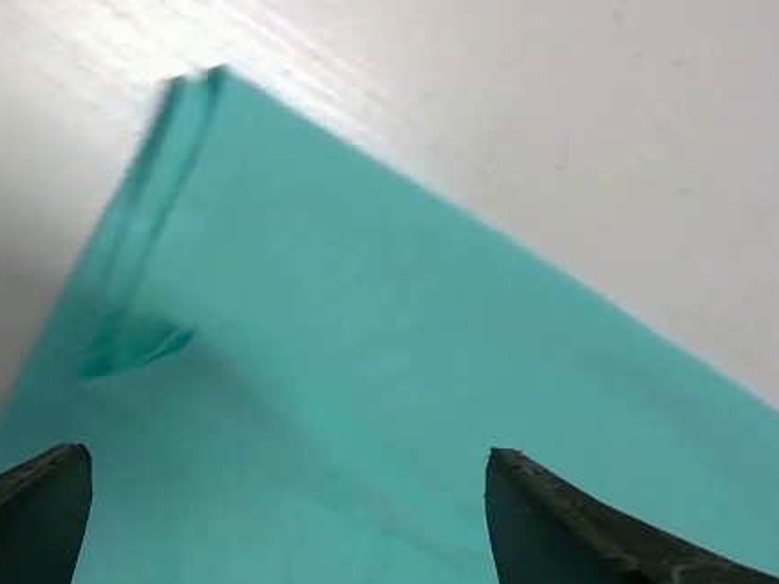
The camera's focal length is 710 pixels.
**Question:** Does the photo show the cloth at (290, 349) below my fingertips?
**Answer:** No.

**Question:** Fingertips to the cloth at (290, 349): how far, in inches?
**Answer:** About 5.2 in straight-line.

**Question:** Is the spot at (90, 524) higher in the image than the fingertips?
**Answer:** No.

